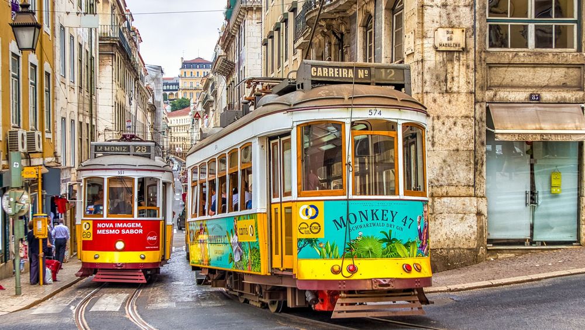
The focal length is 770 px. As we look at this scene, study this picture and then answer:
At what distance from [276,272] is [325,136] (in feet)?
6.40

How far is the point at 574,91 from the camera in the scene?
54.4 ft

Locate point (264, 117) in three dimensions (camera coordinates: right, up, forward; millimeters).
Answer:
(-386, 645, 10453)

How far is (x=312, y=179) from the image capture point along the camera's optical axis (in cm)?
965

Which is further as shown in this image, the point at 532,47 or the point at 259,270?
the point at 532,47

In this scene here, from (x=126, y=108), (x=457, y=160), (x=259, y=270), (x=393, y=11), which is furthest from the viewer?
(x=126, y=108)

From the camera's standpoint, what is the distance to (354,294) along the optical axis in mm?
9406

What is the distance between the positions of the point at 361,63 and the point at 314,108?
4.66ft

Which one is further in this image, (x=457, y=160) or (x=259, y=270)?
(x=457, y=160)

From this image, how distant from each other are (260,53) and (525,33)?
34466 mm

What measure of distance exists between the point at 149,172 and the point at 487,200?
25.1 ft

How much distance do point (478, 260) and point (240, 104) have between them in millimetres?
30816

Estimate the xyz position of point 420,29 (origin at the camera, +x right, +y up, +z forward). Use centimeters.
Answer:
(275, 292, 1655)

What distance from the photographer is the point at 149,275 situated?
63.6ft

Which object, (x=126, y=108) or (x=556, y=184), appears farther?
(x=126, y=108)

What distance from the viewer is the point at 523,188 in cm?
1678

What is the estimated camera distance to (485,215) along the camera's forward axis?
1631 centimetres

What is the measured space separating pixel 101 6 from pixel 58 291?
33076mm

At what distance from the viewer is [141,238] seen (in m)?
17.5

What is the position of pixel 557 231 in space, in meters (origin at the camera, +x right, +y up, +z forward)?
(5.75, -1.45, 16.69)

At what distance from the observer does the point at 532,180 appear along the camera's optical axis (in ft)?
55.1

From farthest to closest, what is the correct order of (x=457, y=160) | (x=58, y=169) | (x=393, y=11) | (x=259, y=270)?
1. (x=58, y=169)
2. (x=393, y=11)
3. (x=457, y=160)
4. (x=259, y=270)

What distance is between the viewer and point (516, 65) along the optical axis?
54.8 feet
